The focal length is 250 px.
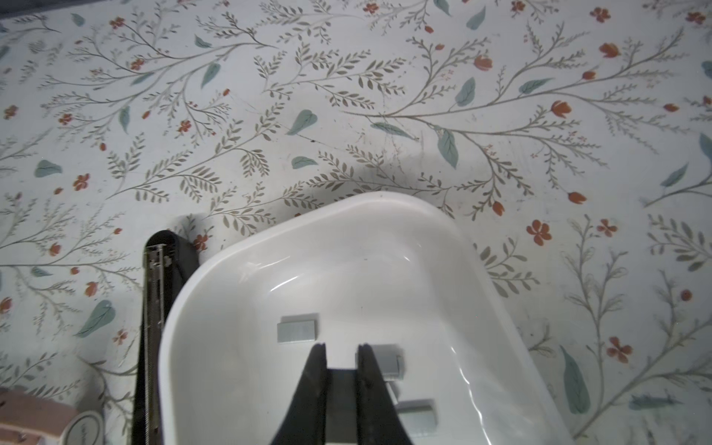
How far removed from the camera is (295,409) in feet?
0.197

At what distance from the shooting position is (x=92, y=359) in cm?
19.0

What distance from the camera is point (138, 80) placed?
0.875ft

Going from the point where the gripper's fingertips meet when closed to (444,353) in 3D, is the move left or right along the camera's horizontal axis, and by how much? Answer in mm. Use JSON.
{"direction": "right", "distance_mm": 68}

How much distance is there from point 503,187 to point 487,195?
14 mm

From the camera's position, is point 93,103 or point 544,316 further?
point 93,103

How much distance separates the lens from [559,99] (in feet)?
0.692

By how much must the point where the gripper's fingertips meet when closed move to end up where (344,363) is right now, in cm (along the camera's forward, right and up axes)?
(7.4, 0.2, -4.3)

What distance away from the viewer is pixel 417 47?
24.1 centimetres

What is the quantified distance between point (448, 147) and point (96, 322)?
31.4cm

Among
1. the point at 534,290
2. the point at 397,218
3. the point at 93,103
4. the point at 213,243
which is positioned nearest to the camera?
the point at 397,218

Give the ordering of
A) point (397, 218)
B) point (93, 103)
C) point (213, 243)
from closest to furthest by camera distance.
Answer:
point (397, 218) → point (213, 243) → point (93, 103)

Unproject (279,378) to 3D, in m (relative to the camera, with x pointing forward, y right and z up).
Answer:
(0.170, -0.043, -0.103)

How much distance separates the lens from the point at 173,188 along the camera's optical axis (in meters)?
0.225

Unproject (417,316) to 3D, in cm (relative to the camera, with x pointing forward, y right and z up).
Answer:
(17.3, 5.2, -6.5)

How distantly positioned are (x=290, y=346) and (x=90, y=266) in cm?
18.7

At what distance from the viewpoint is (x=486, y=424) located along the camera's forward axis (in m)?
0.152

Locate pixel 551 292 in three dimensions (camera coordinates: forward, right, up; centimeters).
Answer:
(17.1, 14.4, -4.9)

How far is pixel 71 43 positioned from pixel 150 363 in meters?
0.368

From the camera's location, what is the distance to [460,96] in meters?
0.222

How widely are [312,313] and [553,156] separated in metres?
0.219

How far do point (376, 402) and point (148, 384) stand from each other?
16.8 cm

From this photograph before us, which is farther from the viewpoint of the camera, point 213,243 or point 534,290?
point 213,243

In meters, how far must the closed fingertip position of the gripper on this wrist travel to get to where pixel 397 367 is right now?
0.085

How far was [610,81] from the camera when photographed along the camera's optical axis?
21.0 centimetres

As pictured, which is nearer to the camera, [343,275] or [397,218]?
[397,218]

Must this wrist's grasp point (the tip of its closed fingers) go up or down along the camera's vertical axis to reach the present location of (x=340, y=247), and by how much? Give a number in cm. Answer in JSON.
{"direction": "up", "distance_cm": 3.0}
